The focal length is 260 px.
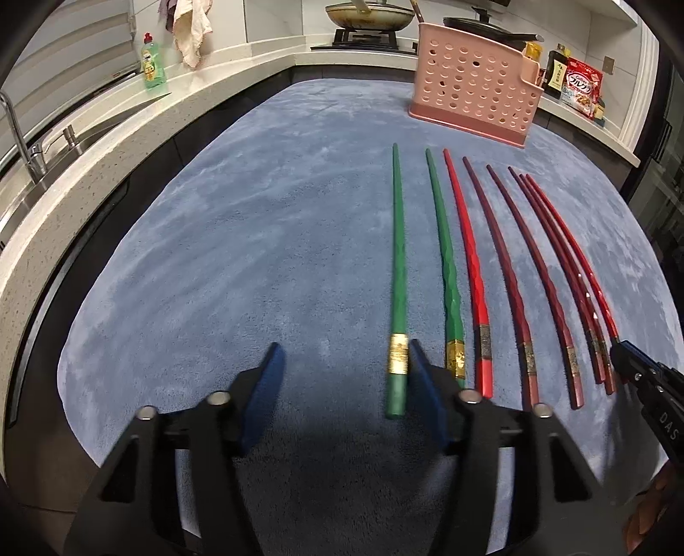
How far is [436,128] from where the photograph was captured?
28.6 centimetres

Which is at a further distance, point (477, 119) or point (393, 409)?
point (477, 119)

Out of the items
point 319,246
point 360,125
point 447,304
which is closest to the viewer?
point 447,304

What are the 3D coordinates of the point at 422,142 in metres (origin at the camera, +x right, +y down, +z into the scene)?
(0.087, -0.148, 0.251)

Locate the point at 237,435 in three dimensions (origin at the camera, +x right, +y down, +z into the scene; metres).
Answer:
(-0.030, 0.045, 0.062)

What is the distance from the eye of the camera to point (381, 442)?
0.315 feet

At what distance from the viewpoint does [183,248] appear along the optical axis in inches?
6.20

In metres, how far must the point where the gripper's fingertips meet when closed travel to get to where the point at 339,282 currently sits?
0.034

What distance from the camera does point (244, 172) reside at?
210mm

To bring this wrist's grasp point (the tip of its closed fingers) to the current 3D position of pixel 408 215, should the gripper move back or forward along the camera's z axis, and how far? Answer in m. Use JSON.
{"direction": "forward", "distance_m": 0.046}

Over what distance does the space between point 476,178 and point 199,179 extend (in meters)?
0.258

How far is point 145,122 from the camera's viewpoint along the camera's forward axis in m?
0.198

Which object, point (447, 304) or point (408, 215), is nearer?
point (447, 304)

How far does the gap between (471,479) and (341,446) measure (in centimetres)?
6.6

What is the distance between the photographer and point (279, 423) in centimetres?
10.0

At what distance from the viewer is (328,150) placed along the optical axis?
0.230 meters

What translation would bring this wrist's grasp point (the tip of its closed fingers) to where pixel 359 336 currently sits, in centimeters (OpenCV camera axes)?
(0.8, -0.6, -0.5)

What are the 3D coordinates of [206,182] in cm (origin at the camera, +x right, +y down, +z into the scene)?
(-12.4, -8.6, 20.4)

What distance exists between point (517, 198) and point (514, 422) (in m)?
0.219

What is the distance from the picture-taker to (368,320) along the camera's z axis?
130 mm

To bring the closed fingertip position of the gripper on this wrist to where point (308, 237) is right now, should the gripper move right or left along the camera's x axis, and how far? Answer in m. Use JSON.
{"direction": "left", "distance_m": 0.021}

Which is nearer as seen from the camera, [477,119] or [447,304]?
[447,304]

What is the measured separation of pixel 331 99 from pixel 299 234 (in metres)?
0.308

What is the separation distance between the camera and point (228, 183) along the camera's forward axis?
201mm

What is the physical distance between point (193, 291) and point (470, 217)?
0.198 m

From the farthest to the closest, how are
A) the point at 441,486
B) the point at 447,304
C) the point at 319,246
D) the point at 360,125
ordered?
the point at 360,125
the point at 319,246
the point at 447,304
the point at 441,486

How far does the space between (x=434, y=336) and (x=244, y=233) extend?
0.132 metres
